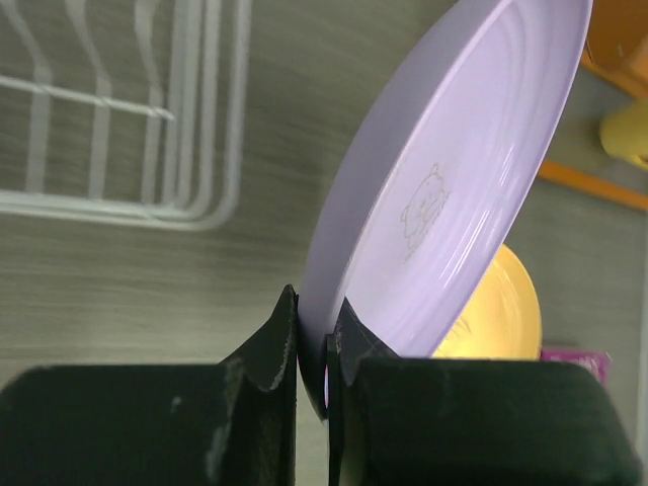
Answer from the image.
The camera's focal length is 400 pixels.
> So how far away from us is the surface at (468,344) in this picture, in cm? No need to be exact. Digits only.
40
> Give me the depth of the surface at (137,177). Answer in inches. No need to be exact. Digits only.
11
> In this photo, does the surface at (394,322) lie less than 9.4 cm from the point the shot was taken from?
No.
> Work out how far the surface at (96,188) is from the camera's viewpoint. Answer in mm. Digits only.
258
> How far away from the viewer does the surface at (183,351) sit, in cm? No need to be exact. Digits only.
28
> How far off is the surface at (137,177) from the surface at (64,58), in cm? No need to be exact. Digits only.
8
